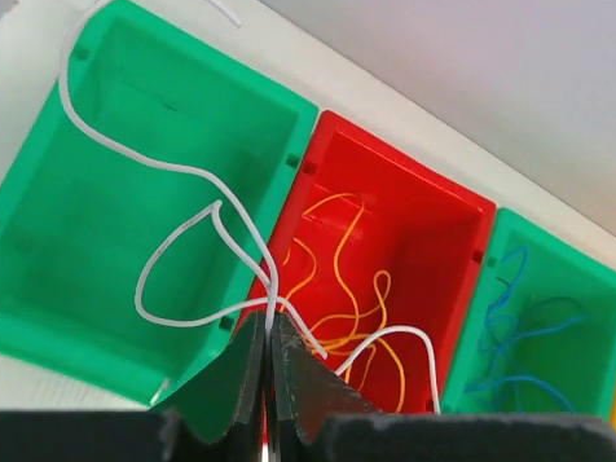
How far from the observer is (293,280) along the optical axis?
0.331 meters

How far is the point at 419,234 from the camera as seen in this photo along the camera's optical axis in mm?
343

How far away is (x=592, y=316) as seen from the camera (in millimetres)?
348

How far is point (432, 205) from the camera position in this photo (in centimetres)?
31.0

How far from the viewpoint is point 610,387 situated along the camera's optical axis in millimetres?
321

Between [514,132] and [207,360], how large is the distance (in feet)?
0.870

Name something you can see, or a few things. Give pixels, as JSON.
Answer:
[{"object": "white cable", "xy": [187, 224]}]

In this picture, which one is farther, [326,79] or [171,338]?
[326,79]

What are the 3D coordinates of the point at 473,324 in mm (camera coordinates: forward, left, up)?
(289, -93, -53)

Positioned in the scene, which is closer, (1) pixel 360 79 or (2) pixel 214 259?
(2) pixel 214 259

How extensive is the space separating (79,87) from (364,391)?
0.237 metres

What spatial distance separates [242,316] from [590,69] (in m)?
0.230

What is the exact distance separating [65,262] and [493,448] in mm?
297

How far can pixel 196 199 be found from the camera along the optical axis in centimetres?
32.0

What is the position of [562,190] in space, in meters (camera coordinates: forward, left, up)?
(0.410, -0.197, 0.030)

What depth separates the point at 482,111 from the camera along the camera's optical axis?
0.364m

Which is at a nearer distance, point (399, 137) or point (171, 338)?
point (171, 338)

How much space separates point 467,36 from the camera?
0.995 ft
